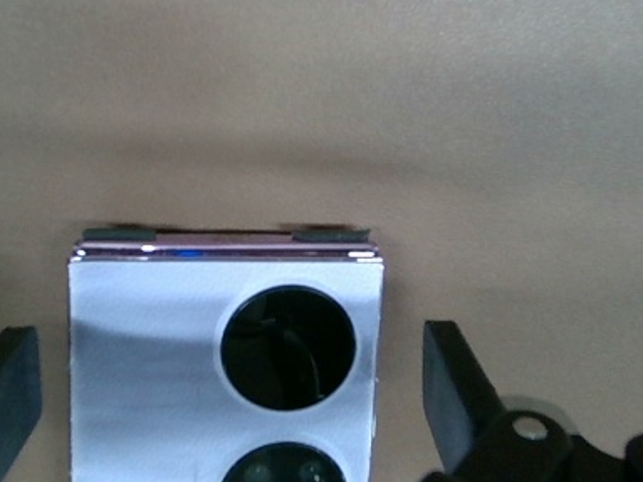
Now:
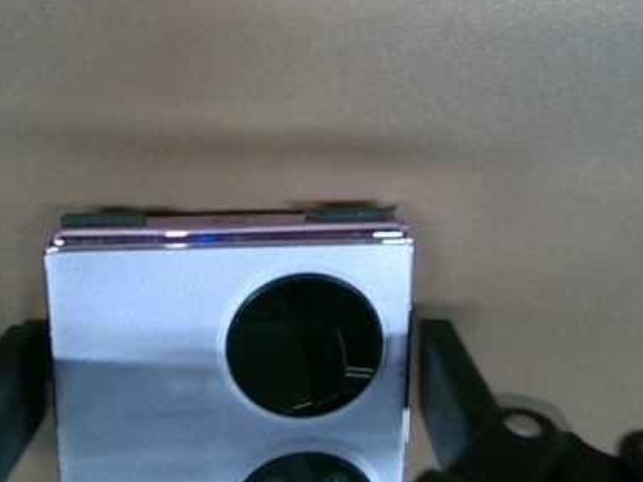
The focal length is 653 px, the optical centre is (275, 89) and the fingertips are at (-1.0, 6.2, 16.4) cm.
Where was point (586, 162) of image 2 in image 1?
[533, 197]
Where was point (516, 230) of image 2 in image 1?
[472, 255]
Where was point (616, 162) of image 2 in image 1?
[558, 198]
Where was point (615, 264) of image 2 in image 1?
[556, 286]
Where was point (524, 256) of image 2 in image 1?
[479, 276]
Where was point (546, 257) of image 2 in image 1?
[497, 278]
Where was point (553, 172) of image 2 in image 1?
[504, 205]
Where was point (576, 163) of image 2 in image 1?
[524, 198]
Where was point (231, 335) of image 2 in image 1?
[226, 337]
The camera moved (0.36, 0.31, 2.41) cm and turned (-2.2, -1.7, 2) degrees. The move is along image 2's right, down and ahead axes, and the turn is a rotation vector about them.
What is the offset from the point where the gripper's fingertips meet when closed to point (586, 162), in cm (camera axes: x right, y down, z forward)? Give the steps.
Same point in image 1: (533, 197)
Lens distortion: small
Without the rotation = (533, 197) rotated by (2.2, 1.7, -2) degrees = (557, 163)
Disparity in x = 557 - 586 = -29 px
Pixels from centre = 557 - 275 = 282 px
Depth = (focal length * move right - pixels from centre * move ahead) / disparity = (653 * 0.36 - 282 * 2.41) / (-29) = (235.08 - 679.62) / (-29) = -444.54 / (-29) = 15.3 cm
Right of the camera = (x - centre x) * depth / focal length = (586 - 275) * 15.3 / 653 = 7.3 cm
Down from the camera = (y - centre y) * depth / focal length = (162 - 89) * 15.3 / 653 = 1.7 cm
Offset = (right, down, depth) - fingertips = (7.3, 1.7, 15.3) - (-1.0, 6.2, 16.4) = (8.3, -4.5, -1.1) cm
Between the fingers? no
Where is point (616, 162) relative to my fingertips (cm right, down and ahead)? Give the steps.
Same point in image 1: (558, 198)
Lens distortion: small
Without the rotation = (558, 198) rotated by (2.2, 1.7, -2) degrees = (583, 163)
Disparity in x = 583 - 616 = -33 px
Pixels from centre = 583 - 275 = 308 px
Depth = (focal length * move right - pixels from centre * move ahead) / disparity = (653 * 0.36 - 308 * 2.41) / (-33) = (235.08 - 742.28) / (-33) = -507.2 / (-33) = 15.4 cm
Right of the camera = (x - centre x) * depth / focal length = (616 - 275) * 15.4 / 653 = 8.0 cm
Down from the camera = (y - centre y) * depth / focal length = (162 - 89) * 15.4 / 653 = 1.7 cm
Offset = (right, down, depth) - fingertips = (8.0, 1.7, 15.4) - (-1.0, 6.2, 16.4) = (9.0, -4.5, -1.0) cm
Between the fingers? no
